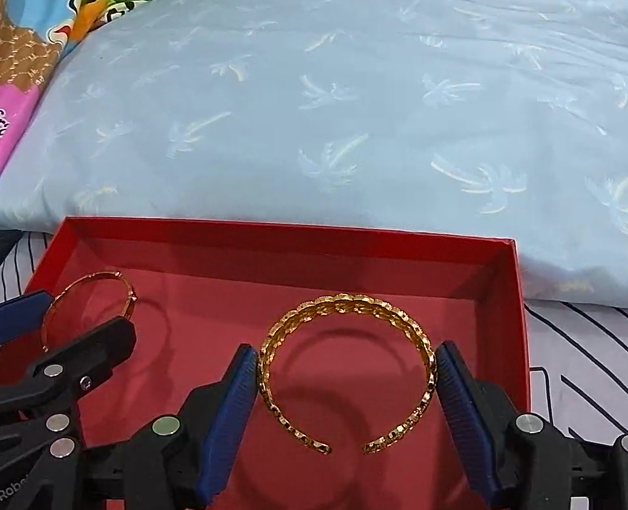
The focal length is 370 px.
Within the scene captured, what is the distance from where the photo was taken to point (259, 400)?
16.3 cm

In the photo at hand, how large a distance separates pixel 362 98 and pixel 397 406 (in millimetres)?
185

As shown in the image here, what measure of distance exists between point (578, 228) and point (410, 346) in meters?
0.101

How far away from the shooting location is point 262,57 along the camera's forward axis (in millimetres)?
284

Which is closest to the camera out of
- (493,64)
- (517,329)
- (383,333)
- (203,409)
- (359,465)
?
(203,409)

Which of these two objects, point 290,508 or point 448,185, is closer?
point 290,508

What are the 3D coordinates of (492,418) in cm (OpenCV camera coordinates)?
(4.0, 3.7, 7.2)

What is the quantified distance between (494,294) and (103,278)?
0.736 ft

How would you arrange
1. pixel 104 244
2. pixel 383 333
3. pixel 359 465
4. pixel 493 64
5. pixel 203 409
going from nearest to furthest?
pixel 203 409 → pixel 359 465 → pixel 383 333 → pixel 104 244 → pixel 493 64

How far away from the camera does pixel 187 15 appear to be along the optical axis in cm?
41.7

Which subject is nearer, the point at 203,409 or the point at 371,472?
the point at 203,409

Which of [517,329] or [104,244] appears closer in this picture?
[517,329]

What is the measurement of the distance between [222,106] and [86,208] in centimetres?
11.7

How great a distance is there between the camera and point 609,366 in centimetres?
13.6

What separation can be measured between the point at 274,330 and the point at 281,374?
4.7cm

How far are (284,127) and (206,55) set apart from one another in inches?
6.49

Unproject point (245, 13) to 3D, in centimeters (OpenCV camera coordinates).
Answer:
(-8.7, -28.4, 37.1)

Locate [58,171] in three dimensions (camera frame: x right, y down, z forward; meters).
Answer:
(-0.200, -0.064, 0.237)

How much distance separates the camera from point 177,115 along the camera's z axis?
9.84 inches

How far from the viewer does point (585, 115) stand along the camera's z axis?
19.7 centimetres

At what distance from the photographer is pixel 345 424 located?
150mm

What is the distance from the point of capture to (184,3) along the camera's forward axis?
47.0 centimetres

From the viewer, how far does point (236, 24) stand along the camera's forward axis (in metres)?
0.349
